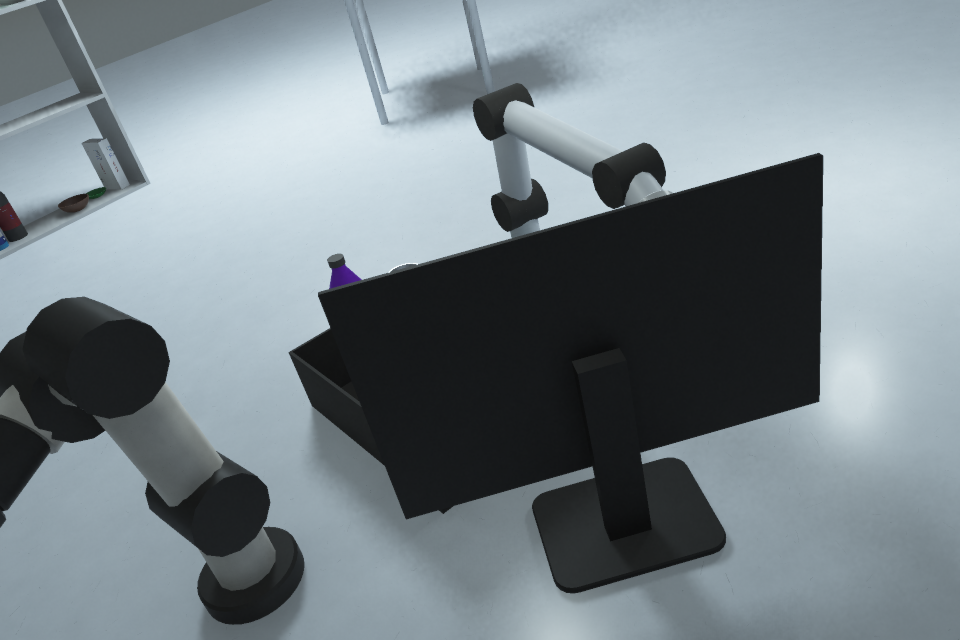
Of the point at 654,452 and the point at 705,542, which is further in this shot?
the point at 654,452

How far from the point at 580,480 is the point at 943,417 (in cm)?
49.2

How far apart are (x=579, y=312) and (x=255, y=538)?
1.716 ft

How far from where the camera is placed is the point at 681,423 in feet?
3.074

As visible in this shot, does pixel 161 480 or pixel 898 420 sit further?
pixel 898 420

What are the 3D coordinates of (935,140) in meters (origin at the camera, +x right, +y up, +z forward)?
(0.993, 0.391, 1.699)

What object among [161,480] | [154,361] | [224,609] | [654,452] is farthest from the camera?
[654,452]

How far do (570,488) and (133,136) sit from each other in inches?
116.03

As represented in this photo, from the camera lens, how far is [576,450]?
93.2 centimetres

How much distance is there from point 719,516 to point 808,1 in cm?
242.0

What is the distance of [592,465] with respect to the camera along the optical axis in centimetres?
94.4

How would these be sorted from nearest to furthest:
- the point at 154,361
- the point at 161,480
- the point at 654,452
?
the point at 154,361, the point at 161,480, the point at 654,452

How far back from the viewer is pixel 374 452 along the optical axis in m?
1.220

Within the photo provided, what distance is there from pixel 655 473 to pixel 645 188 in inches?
15.77

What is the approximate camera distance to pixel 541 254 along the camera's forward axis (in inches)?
31.08

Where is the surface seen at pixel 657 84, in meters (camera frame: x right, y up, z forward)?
(0.547, 0.726, 2.400)

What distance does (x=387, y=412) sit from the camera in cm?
85.9

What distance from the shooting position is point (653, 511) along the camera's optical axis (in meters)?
1.008

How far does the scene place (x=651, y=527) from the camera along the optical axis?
0.983m

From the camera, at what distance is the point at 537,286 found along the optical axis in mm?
808

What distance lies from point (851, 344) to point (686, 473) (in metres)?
0.376

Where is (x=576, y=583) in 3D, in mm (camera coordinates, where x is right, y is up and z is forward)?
(117, -319, 943)
